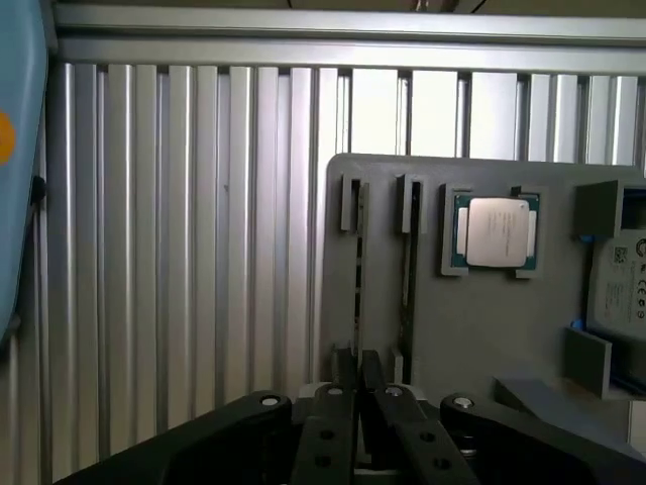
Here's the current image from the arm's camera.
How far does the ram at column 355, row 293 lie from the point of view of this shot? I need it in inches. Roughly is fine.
10 in.

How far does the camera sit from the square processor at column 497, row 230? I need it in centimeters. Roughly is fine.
24 cm.

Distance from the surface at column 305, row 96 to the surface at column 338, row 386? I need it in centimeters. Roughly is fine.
20 cm.

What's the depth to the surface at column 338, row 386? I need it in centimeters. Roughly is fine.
12 cm.

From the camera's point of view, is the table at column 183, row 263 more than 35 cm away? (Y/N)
N.

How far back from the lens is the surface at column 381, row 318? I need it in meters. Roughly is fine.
0.26 m.

